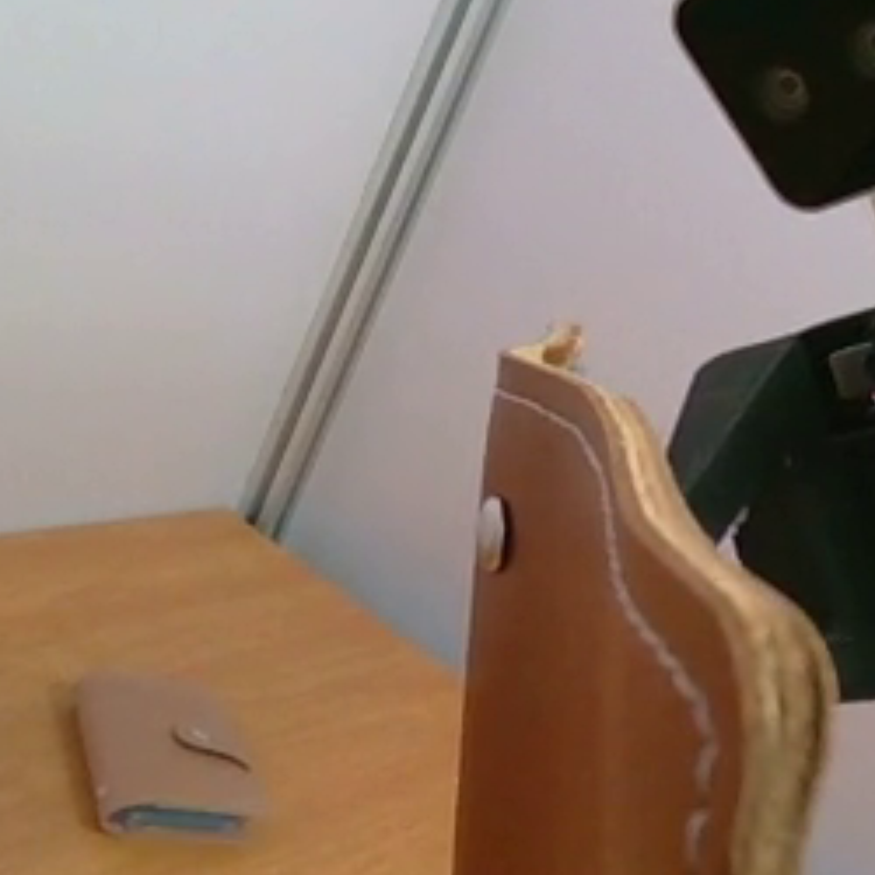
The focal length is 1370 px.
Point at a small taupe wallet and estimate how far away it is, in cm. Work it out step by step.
Position in the image: (173, 761)
Endpoints: (85, 754), (250, 754)
Span in the image = 250 − 85 = 165 px
True span ≈ 7.9 cm
Depth = focal length × true span ÷ span in the image = 1370 × 7.9 ÷ 165 = 65.6 cm
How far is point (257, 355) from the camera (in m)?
0.919
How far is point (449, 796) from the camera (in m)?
0.789
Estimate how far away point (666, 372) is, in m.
0.872
